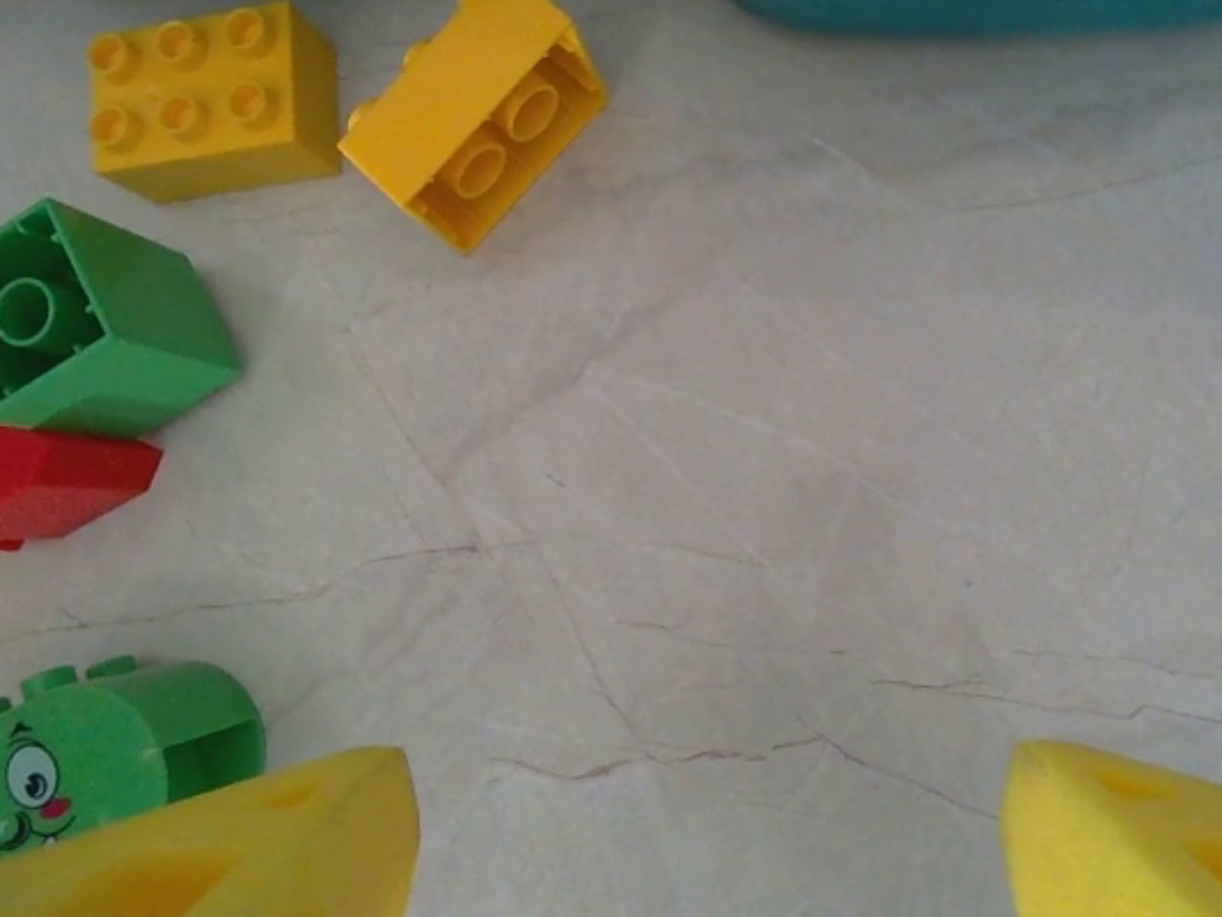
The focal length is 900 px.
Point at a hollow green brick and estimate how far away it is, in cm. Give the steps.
Location: (97, 333)
Opposite edges: (104, 221), (104, 434)
Size in the image = 434 - 221 = 213 px
Real size ≈ 4.4 cm
Distance = focal length * real size / size in the image = 900 * 4.4 / 213 = 18.6 cm
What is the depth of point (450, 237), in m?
0.190
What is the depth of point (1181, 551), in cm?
17.3
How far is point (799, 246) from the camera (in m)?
0.189
